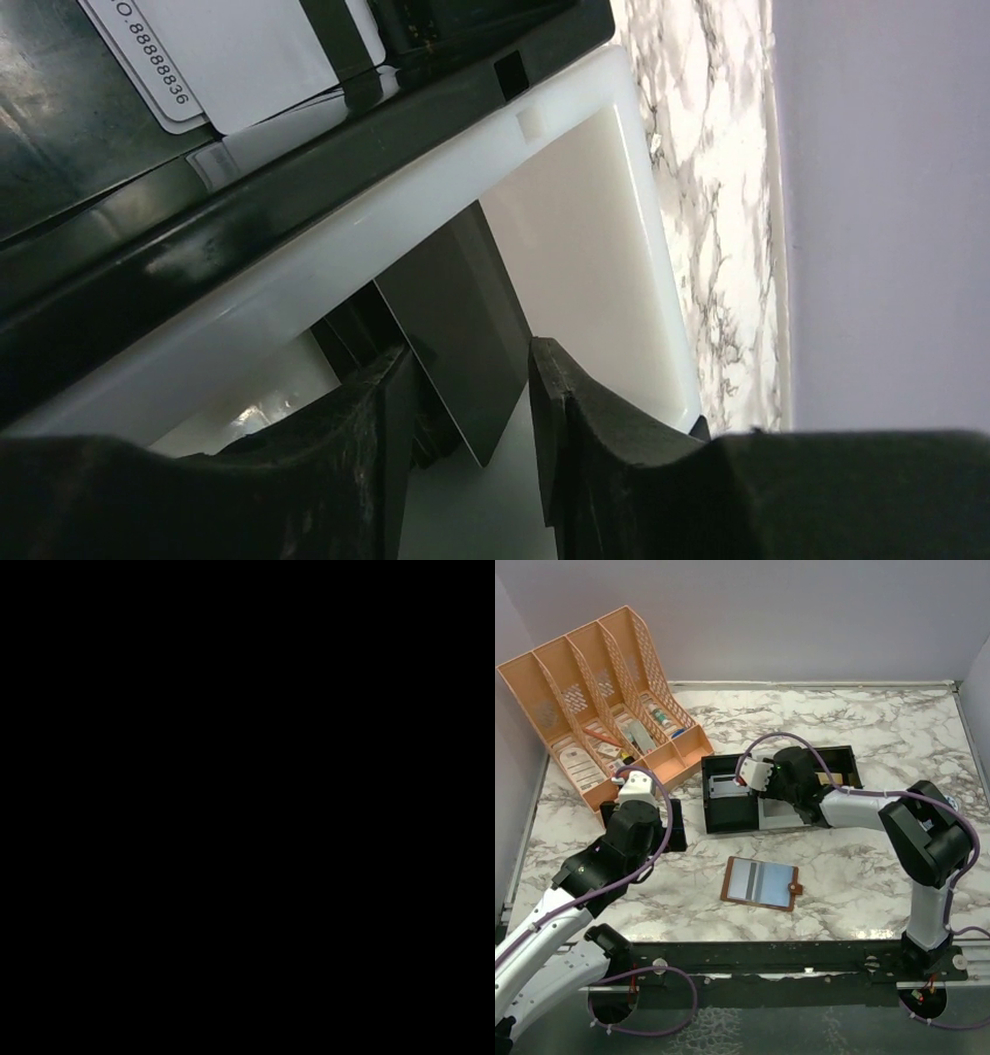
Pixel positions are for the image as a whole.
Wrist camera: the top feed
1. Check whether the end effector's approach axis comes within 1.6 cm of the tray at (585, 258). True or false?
false
